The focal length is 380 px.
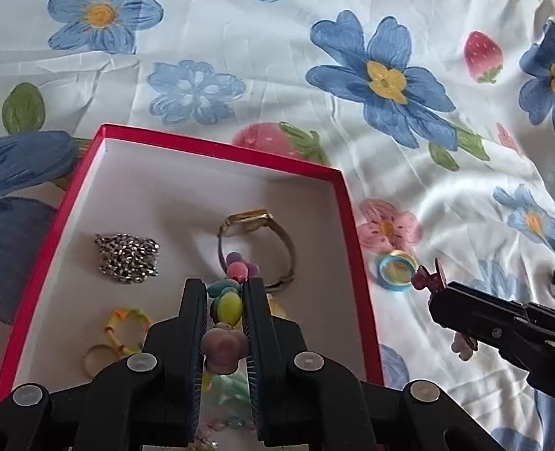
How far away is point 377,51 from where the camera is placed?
55.4 cm

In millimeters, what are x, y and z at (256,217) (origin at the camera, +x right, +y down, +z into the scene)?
(-15, -6, 273)

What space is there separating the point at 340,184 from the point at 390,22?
15.30 inches

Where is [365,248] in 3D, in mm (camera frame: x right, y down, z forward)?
(81, 22, 340)

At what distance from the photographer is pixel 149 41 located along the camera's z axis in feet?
1.292

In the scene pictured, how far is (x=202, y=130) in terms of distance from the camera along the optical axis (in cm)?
37.1

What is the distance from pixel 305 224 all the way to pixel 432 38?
499 millimetres

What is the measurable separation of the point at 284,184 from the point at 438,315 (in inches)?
7.48

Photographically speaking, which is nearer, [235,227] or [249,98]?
[235,227]

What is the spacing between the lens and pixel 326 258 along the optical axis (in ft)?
0.964

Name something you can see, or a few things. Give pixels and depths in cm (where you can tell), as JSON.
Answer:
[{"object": "red-rimmed box", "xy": [218, 146], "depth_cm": 30.4}, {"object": "silver chain", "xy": [127, 258]}, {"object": "watch", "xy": [257, 246], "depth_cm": 28.1}, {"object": "colourful bead bracelet", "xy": [229, 306]}]

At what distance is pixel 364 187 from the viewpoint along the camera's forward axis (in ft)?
1.278

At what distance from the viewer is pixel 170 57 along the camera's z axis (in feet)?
1.318

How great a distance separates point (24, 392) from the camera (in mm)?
62

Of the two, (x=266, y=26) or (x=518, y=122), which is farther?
(x=518, y=122)

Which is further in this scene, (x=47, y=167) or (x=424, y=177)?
(x=424, y=177)

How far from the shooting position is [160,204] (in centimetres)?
27.4

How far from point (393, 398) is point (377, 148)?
0.390 meters
